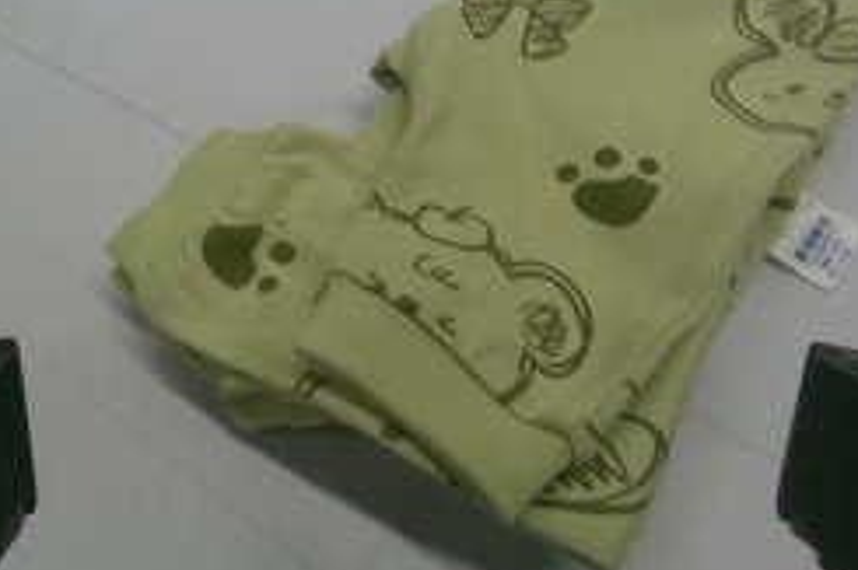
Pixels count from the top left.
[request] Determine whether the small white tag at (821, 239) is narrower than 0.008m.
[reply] No.
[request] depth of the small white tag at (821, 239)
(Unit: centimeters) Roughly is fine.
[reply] 23cm.
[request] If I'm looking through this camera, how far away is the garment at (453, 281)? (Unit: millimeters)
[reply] 189mm.
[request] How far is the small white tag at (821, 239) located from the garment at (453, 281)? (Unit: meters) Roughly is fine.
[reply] 0.12m.
